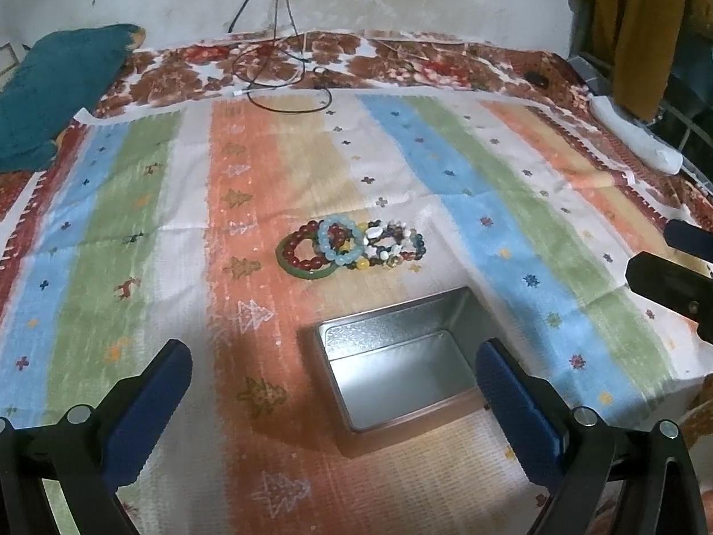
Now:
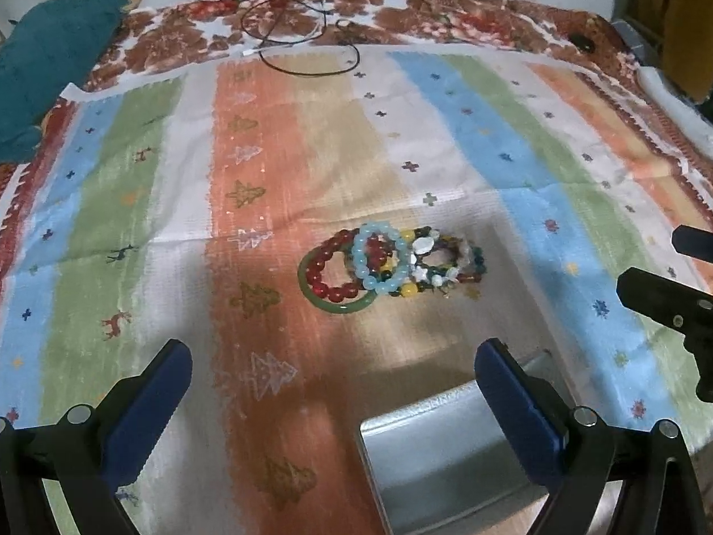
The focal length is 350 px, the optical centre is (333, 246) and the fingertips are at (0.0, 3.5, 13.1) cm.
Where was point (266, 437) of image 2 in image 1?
[247, 360]
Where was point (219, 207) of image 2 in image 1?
[215, 207]
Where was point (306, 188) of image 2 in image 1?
[284, 195]
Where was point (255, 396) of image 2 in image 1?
[240, 330]
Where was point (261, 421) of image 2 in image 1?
[244, 348]
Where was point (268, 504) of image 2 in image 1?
[246, 412]
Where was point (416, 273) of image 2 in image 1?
[368, 251]
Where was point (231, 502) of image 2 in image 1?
[215, 414]
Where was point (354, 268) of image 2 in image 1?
[319, 245]
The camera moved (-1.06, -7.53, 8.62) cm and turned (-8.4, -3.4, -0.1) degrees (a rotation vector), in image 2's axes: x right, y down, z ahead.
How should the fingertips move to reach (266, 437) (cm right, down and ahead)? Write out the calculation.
Same point in image 1: (247, 360)
Lens distortion: too large to triangulate
Depth ≈ 21.2 cm
Right of the camera ≈ -4.7 cm
Down from the camera ≈ 13.2 cm
Offset = (right, down, depth) − fingertips = (-4.7, 13.2, 21.2) − (0.0, 3.5, 13.1) = (-4.7, 9.7, 8.1) cm
Between the fingers? no
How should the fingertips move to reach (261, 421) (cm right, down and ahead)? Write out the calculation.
Same point in image 1: (244, 348)
Lens distortion: too large to triangulate
Depth ≈ 21.9 cm
Right of the camera ≈ -5.1 cm
Down from the camera ≈ 12.2 cm
Offset = (right, down, depth) − fingertips = (-5.1, 12.2, 21.9) − (0.0, 3.5, 13.1) = (-5.1, 8.7, 8.8) cm
Between the fingers? no
